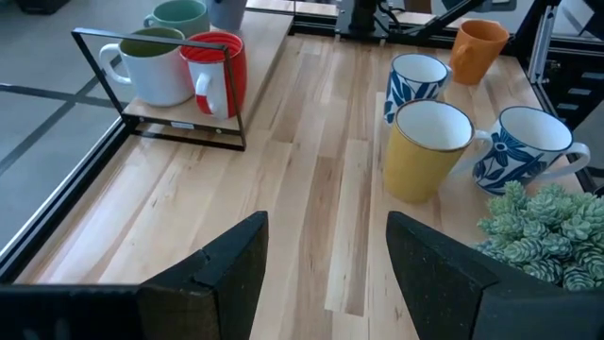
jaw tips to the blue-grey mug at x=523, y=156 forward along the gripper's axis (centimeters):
26.2
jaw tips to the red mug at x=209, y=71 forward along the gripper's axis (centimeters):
31.2
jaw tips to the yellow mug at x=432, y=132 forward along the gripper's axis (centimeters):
30.4
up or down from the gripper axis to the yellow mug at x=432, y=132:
down
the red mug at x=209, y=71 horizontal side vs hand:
left
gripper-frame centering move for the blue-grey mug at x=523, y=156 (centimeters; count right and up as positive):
25.9, -5.3
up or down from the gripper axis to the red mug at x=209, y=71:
up
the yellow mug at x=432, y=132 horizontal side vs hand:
right
